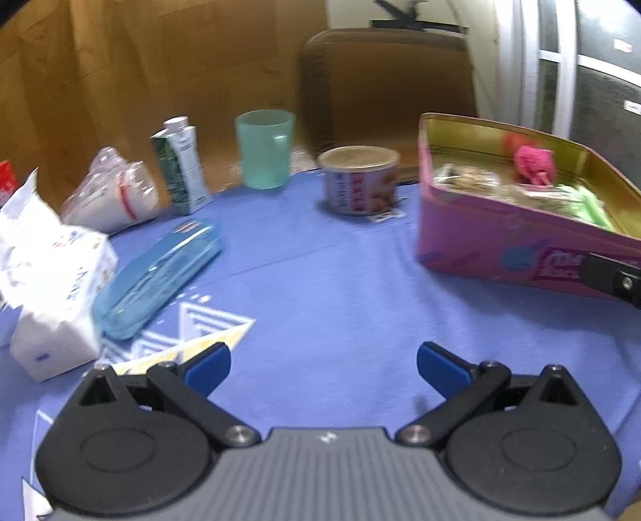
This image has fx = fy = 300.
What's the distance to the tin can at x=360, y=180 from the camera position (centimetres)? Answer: 28.6 centimetres or so.
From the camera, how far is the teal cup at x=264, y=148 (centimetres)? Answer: 36.1 centimetres from the camera.
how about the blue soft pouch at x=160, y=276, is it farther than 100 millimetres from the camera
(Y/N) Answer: Y
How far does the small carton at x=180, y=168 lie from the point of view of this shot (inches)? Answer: Looks like 13.4 inches.
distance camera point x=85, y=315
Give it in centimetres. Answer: Estimated at 17.5 centimetres.
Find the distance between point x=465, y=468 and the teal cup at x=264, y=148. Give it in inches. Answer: Somewhere around 15.4 inches.
